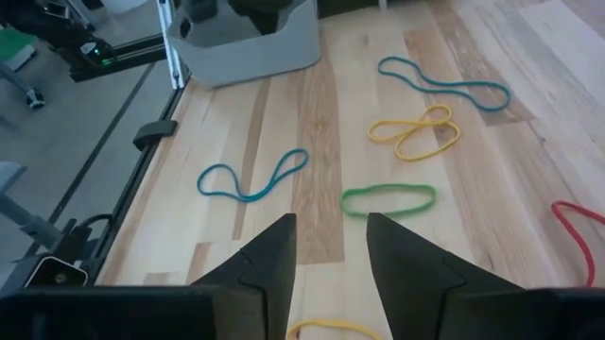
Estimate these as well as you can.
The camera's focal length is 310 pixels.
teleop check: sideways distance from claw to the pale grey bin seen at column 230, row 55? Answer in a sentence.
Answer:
The lateral shift required before the jaws line up with the pale grey bin seen at column 230, row 55 is 10.2 centimetres to the left.
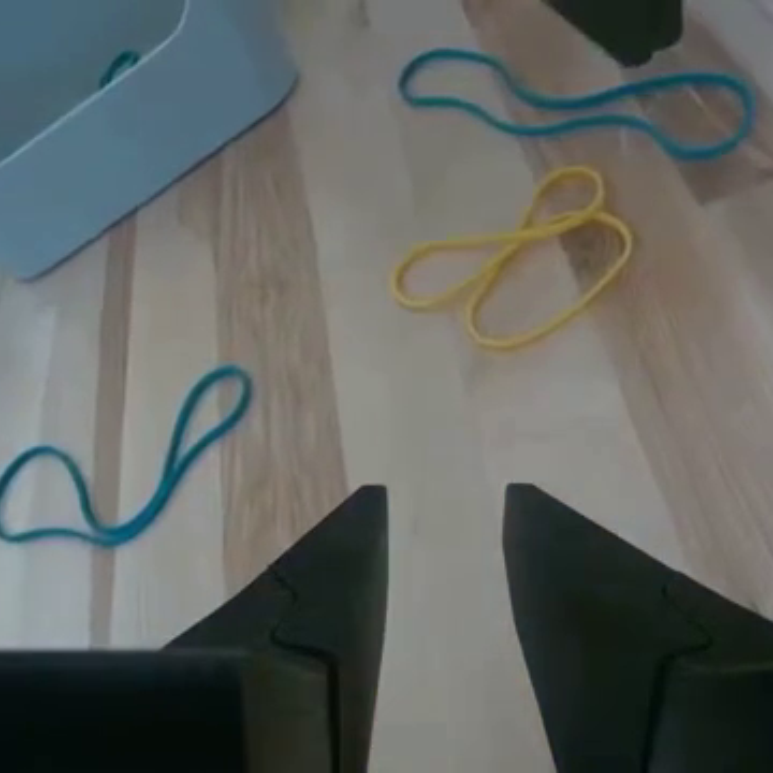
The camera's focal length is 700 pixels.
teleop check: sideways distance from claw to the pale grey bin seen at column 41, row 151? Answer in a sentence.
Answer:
The lateral shift required before the jaws line up with the pale grey bin seen at column 41, row 151 is 15.6 centimetres to the left.
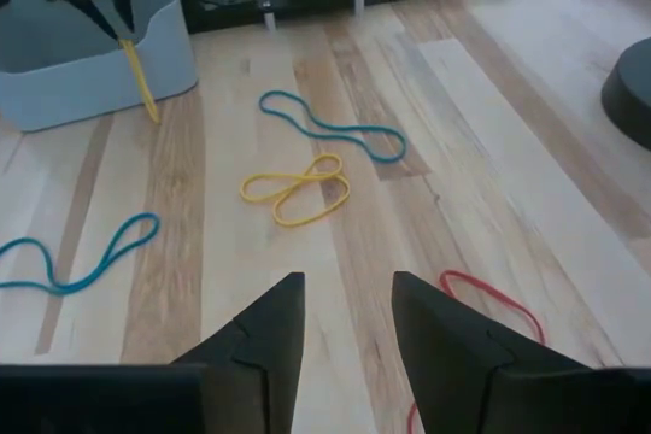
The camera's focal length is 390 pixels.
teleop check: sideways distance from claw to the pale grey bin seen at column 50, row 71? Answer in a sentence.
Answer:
The lateral shift required before the jaws line up with the pale grey bin seen at column 50, row 71 is 22.9 centimetres to the left.
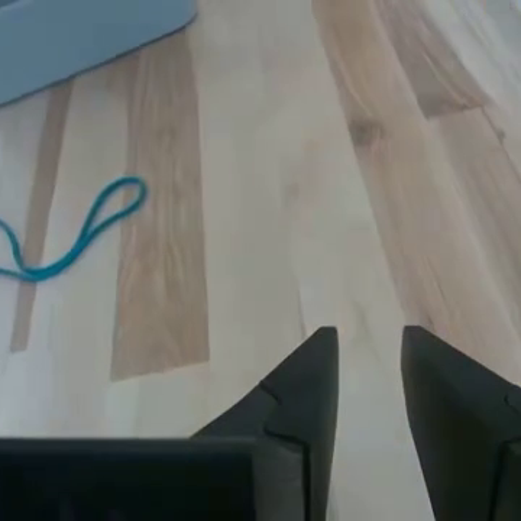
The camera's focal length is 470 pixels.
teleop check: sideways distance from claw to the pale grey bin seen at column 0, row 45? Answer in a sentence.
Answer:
The lateral shift required before the jaws line up with the pale grey bin seen at column 0, row 45 is 21.9 centimetres to the left.
